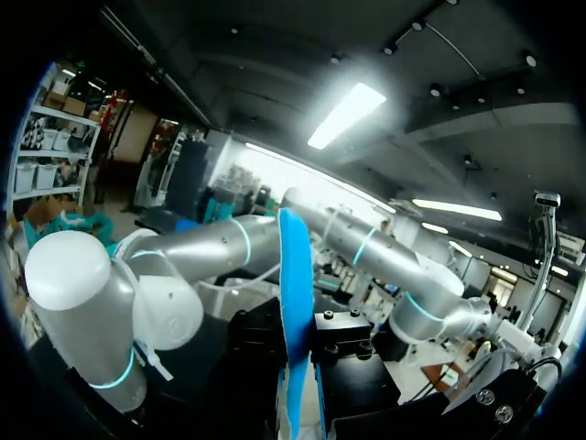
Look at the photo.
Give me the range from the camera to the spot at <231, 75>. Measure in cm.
265.6 cm, roughly.

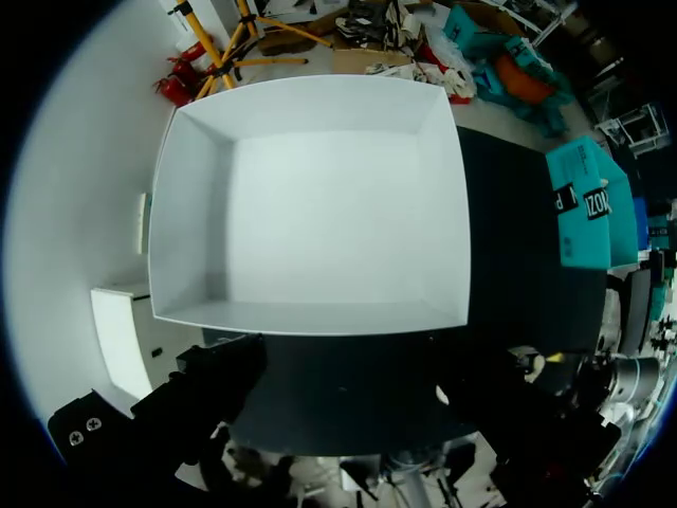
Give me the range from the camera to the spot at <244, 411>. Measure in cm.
34.9 cm, roughly.

